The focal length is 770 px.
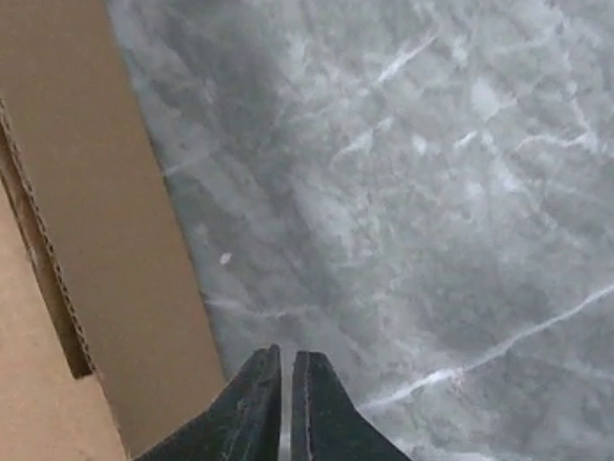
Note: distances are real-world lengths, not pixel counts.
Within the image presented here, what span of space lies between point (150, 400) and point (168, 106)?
0.270 feet

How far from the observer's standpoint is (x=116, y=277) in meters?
0.152

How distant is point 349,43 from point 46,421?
0.111 meters

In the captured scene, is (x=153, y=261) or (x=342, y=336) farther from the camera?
(x=342, y=336)

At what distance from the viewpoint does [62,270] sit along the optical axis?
0.137 meters

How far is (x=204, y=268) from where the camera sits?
0.663 ft

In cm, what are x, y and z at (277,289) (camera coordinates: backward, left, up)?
(-20.0, 0.8, -1.6)

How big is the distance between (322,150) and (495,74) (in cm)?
4.6

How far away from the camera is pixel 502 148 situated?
0.188 meters

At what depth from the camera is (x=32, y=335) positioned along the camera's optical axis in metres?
0.140

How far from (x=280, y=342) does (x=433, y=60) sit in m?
0.081

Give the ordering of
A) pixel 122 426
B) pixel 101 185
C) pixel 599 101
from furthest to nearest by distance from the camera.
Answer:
pixel 599 101, pixel 101 185, pixel 122 426

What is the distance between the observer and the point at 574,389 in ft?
0.632

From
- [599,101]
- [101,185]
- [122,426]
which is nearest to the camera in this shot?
[122,426]

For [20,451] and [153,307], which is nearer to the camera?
[20,451]

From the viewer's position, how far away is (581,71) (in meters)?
0.183

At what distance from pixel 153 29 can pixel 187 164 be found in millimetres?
35

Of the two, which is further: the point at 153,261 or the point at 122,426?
the point at 153,261

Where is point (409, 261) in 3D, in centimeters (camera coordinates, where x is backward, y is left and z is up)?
(-19.4, -2.6, -0.8)

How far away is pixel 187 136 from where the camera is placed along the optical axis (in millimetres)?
198

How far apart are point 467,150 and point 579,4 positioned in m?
0.042

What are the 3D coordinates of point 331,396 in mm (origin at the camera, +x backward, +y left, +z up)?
(-111, -4, -25)

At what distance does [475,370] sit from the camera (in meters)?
0.195
